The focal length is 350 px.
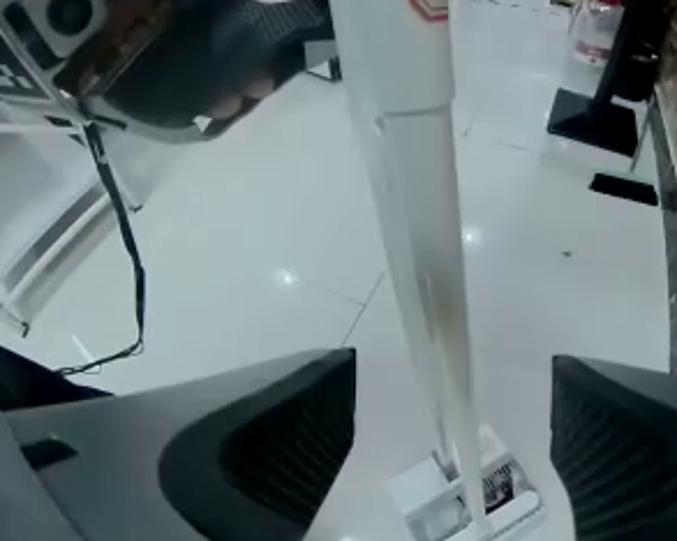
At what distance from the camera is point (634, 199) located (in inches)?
34.79

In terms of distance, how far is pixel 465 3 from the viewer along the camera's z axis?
2104mm

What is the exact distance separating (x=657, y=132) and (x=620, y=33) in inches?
18.49

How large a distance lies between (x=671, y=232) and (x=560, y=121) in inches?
26.06

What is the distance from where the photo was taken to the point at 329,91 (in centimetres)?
151.7

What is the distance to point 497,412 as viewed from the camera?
2.318 feet

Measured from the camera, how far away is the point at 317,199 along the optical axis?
1146mm

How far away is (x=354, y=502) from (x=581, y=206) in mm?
1029

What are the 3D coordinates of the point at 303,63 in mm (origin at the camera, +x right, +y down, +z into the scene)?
(-21, -96, 151)

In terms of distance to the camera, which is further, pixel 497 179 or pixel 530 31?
pixel 530 31

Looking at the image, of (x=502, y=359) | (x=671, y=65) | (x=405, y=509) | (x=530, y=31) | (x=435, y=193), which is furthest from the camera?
(x=530, y=31)

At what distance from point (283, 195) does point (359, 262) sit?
38.6 cm

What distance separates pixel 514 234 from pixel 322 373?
991 millimetres

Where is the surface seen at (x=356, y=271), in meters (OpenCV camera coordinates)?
(0.049, 0.004, 0.973)

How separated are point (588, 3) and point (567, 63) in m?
0.343

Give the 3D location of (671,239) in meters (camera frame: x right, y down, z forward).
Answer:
(0.989, -0.041, 0.744)

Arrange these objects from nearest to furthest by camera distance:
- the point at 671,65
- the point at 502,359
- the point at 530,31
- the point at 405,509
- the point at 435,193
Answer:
the point at 435,193, the point at 405,509, the point at 502,359, the point at 671,65, the point at 530,31

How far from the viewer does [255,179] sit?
4.128ft

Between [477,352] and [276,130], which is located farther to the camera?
[276,130]

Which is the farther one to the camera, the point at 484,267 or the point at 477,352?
the point at 484,267

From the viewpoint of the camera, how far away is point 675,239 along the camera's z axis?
2.355 ft

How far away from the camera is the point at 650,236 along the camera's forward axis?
0.806m

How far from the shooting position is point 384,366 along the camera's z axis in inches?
32.33
